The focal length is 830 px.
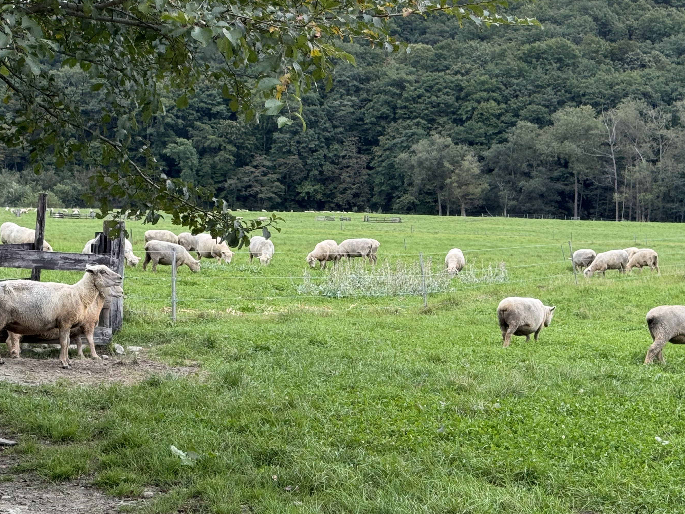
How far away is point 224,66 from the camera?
7.33 metres

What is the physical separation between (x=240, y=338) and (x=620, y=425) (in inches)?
312

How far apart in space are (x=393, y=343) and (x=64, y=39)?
9.23 meters

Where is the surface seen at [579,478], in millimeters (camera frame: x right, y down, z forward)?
(2187, 2047, 7581)

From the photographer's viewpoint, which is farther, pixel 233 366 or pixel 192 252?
pixel 192 252

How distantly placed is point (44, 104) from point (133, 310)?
31.9 feet

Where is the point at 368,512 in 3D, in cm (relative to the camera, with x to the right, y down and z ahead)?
(22, 212, 687)

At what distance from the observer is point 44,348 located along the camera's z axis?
13.9 metres

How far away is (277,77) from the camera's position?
5.25 m

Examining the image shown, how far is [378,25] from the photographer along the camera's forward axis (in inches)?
242

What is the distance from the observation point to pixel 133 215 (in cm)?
826

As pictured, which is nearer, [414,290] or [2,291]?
[2,291]

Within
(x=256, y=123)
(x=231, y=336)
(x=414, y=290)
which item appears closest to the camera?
(x=256, y=123)

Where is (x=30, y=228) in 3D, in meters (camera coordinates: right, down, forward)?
(-13.34, -1.21, 35.87)

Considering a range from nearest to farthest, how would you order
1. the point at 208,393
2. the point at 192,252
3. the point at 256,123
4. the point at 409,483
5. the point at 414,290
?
the point at 256,123 < the point at 409,483 < the point at 208,393 < the point at 414,290 < the point at 192,252

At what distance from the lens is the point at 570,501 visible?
278 inches

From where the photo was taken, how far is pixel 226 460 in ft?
26.2

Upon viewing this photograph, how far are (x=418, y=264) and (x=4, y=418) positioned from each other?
880 inches

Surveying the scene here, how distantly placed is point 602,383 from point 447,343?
13.8 ft

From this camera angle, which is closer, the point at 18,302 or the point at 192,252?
the point at 18,302

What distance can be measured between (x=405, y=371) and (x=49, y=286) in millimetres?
5592

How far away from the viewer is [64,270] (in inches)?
653

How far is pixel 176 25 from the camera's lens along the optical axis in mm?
5043
